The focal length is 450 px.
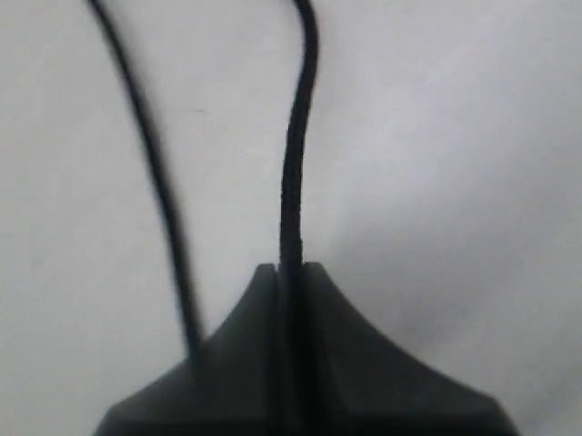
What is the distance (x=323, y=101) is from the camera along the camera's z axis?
7.65 inches

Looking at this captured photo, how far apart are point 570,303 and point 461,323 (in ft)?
0.13

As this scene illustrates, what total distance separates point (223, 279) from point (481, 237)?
0.11 m

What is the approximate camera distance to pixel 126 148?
0.21 m

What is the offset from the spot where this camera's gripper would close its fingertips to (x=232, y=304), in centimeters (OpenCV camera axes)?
(-2.7, 1.5, 7.8)

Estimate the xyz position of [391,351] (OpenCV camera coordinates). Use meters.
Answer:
(0.017, 0.025, 0.073)

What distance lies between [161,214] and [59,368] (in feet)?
0.29

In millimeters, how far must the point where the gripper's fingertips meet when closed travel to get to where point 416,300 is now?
80

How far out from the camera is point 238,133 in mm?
201

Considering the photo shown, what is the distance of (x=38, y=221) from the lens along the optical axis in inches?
8.62

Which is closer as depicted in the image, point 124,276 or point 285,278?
point 285,278

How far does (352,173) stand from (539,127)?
0.07 m

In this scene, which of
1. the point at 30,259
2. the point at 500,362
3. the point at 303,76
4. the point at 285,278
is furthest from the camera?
the point at 30,259

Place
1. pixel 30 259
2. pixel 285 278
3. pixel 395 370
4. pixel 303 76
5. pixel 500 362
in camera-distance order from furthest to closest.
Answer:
pixel 30 259
pixel 303 76
pixel 500 362
pixel 285 278
pixel 395 370

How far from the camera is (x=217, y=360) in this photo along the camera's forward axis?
7.2cm

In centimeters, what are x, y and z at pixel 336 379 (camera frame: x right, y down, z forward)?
(0.7, 2.6, 6.4)

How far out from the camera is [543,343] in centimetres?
17.1

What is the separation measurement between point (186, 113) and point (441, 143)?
0.11 m

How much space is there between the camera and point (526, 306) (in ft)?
0.57

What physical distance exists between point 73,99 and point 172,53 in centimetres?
5.5

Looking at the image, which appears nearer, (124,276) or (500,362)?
(500,362)

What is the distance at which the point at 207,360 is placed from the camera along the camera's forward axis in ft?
0.24

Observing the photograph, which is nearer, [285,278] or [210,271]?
[285,278]

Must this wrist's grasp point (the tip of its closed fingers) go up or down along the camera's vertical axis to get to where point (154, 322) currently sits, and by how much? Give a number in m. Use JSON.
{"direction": "down", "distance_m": 0.025}

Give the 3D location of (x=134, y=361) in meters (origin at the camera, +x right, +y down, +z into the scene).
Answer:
(-0.070, 0.075, 0.205)

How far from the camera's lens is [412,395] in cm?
5.7

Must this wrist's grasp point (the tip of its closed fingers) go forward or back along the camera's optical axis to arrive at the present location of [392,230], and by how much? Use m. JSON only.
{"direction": "forward", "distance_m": 0.066}
